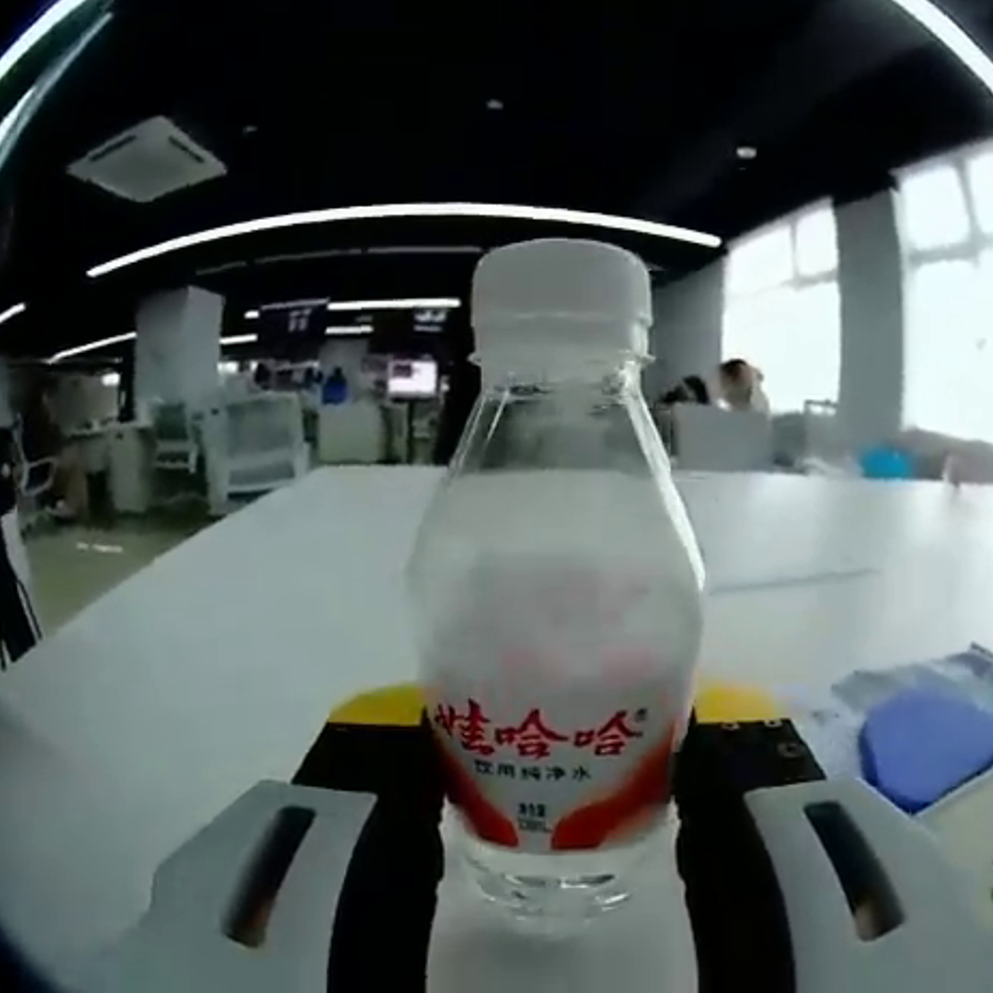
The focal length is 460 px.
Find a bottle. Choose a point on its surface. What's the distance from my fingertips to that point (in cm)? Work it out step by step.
Where the fingertips would meet: at (535, 667), depth ~ 12.4 cm
Bottle: at (557, 568), depth ~ 6.6 cm
Forward = object depth - fingertip depth = 6.6 - 12.4 = -5.8 cm
Right of the fingertips ~ 0.5 cm
Down from the fingertips ~ -3.9 cm
Distance = sqrt(forward**2 + right**2 + down**2) = sqrt((-5.8)**2 + 0.5**2 + (-3.9)**2) = 7.0 cm
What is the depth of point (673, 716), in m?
0.07
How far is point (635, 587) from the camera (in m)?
0.07
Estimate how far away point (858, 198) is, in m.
2.09
